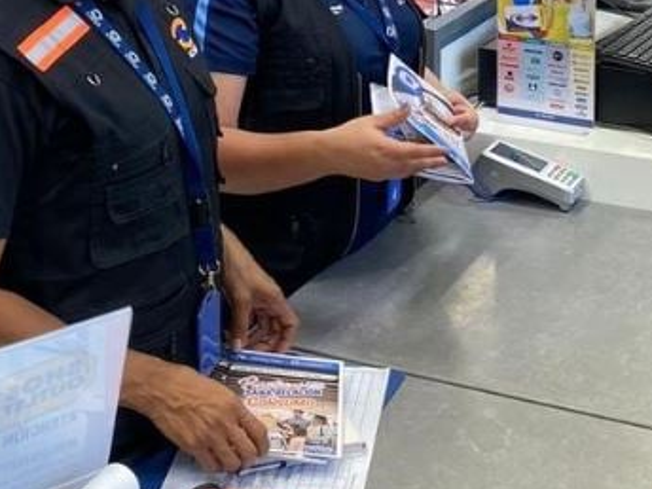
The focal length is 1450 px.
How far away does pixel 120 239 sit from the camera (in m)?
1.85

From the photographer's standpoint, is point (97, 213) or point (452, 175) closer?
point (97, 213)

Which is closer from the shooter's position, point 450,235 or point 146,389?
point 146,389

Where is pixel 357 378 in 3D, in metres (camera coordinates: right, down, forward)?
(0.04, 0.18, 1.96)

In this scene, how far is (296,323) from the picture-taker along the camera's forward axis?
7.29ft

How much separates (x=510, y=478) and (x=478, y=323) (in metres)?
0.49

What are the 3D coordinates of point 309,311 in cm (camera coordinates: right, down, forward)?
(-3, 11, 235)

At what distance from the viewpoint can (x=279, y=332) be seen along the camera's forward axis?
220cm

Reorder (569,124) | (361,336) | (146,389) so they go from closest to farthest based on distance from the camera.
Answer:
(146,389), (361,336), (569,124)

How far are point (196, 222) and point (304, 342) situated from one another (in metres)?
0.35

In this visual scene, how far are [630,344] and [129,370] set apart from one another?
84 cm

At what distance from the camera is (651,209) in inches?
111

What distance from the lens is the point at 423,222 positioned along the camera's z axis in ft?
8.88

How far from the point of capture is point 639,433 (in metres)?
1.95

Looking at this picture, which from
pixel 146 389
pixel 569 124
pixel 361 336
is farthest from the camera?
pixel 569 124

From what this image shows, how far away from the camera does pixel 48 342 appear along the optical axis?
1.32m

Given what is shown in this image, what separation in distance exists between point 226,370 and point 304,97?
29.4 inches

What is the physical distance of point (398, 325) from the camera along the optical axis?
89.8 inches

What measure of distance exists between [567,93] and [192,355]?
1283mm

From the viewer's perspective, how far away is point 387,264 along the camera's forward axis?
252 cm

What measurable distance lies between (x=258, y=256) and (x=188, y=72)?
0.78 meters

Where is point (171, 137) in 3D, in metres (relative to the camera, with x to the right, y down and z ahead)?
(-0.20, -0.14, 1.87)

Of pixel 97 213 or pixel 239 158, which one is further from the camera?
pixel 239 158
